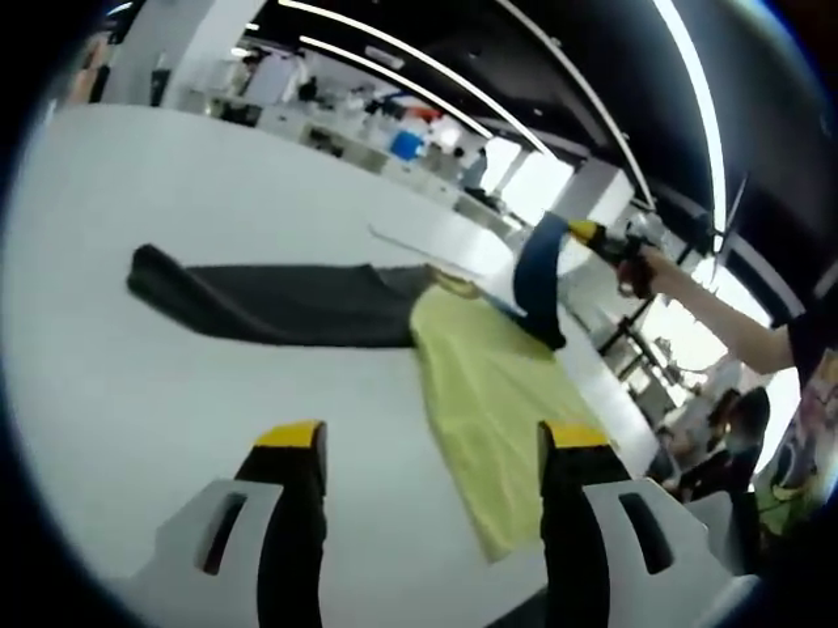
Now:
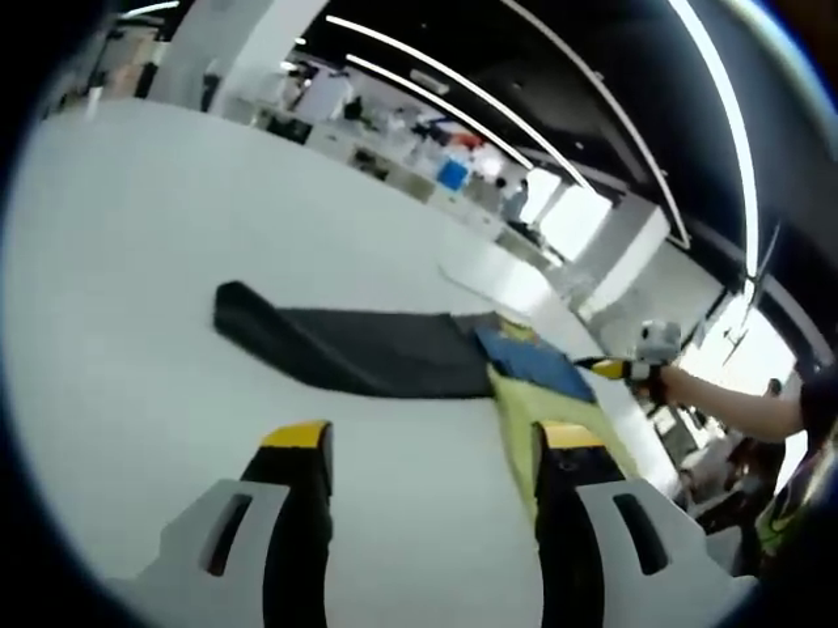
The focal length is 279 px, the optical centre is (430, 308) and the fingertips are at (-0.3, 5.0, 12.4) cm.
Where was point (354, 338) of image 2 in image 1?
[253, 290]
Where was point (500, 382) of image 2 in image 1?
[425, 333]
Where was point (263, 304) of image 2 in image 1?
[169, 263]
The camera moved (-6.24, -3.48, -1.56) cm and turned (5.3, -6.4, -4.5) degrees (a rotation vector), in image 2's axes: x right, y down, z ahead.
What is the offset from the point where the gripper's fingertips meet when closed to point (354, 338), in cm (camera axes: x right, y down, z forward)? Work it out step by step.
Match in image 1: (253, 290)
Lens distortion: too large to triangulate
Depth by eye ≈ 26.2 cm
Right of the camera ≈ -7.4 cm
Down from the camera ≈ 2.9 cm
Offset = (right, down, depth) - fingertips = (-7.4, 2.9, 26.2) - (-0.3, 5.0, 12.4) = (-7.1, -2.1, 13.8) cm
Is that point where the fingertips would close? no
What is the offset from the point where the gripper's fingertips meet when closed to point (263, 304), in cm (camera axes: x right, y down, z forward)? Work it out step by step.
Match in image 1: (169, 263)
Lens distortion: too large to triangulate
Depth by eye ≈ 20.3 cm
Right of the camera ≈ -13.9 cm
Down from the camera ≈ -0.3 cm
Offset = (right, down, depth) - fingertips = (-13.9, -0.3, 20.3) - (-0.3, 5.0, 12.4) = (-13.6, -5.3, 7.9) cm
Is that point where the fingertips would close? no
